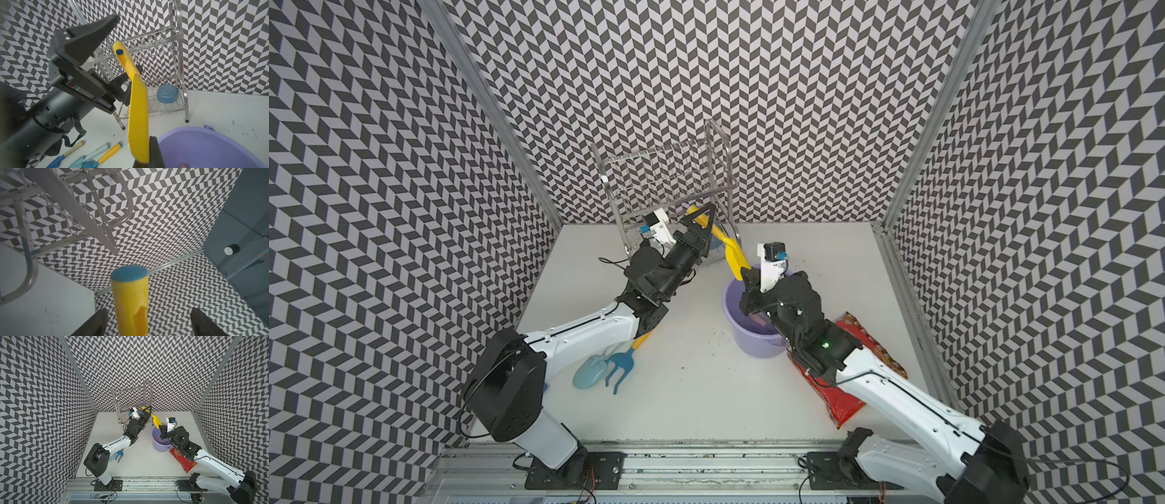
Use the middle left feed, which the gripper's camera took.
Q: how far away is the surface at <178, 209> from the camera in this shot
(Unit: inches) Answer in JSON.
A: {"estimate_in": 17.2}
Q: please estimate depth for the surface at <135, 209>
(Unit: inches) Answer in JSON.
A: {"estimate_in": 14.9}
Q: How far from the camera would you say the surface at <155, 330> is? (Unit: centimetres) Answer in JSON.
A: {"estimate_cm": 60.0}
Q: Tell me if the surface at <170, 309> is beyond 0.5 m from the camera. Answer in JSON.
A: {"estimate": true}
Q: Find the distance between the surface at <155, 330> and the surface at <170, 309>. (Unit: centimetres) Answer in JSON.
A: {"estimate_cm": 16.1}
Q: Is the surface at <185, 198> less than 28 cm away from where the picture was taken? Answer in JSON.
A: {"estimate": false}
